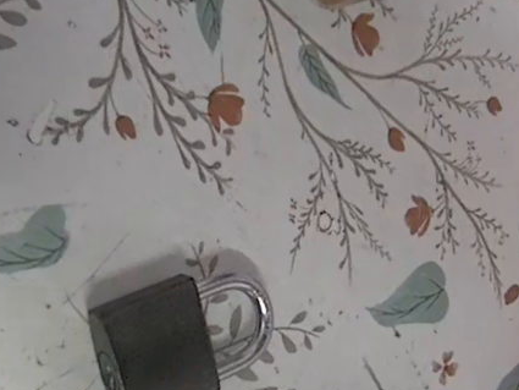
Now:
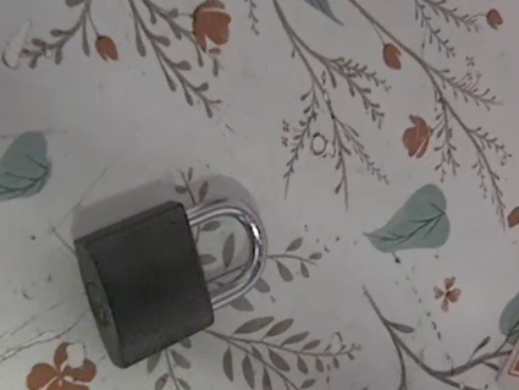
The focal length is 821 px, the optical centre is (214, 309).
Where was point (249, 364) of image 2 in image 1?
out of view
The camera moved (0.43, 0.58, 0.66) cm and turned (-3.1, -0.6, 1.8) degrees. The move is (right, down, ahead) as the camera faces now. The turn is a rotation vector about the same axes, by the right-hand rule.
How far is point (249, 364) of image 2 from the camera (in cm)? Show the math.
Same point in image 1: out of view, so can't triangulate
Depth ≈ 23.6 cm
